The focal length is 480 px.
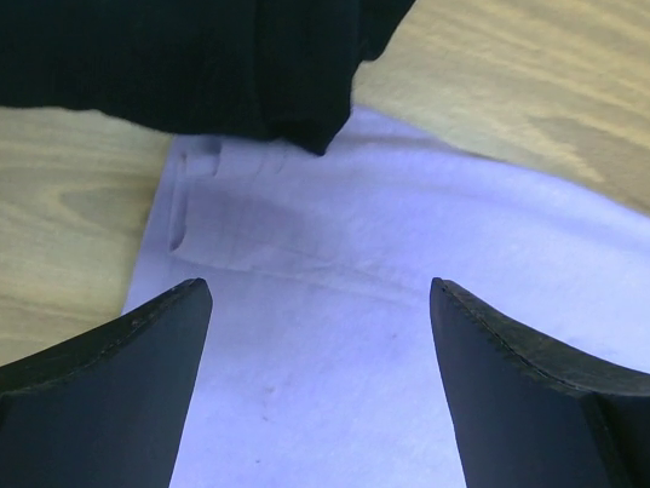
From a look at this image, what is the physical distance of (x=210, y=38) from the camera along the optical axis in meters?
0.116

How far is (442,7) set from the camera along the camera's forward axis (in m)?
0.173

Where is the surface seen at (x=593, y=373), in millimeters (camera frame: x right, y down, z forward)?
(43, 21, 74)

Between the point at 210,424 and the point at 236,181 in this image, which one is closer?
the point at 236,181

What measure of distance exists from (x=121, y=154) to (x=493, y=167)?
14.5 cm

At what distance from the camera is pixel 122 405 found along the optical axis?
9.3cm

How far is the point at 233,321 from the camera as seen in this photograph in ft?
0.630

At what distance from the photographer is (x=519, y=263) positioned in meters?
0.216

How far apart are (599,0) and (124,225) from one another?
0.679ft

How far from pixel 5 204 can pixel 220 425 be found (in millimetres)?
120

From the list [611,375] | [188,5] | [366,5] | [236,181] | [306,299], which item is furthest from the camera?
[306,299]

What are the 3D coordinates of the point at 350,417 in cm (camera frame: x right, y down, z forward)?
(1.2, 8.0, 22.0)

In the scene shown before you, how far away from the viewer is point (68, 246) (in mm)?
169

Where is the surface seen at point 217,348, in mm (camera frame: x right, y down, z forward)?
(-44, 42, 194)

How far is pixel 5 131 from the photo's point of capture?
15.4cm

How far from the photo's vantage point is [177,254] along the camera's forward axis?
17.9 centimetres

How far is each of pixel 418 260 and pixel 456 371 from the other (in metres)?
0.085

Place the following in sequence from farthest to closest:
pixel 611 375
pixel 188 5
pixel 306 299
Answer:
pixel 306 299 → pixel 188 5 → pixel 611 375

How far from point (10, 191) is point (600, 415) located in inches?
6.97

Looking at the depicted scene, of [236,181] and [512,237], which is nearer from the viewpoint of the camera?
[236,181]

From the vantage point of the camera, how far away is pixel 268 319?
0.195 m

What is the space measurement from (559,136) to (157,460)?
0.194 m

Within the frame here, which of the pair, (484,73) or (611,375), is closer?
(611,375)
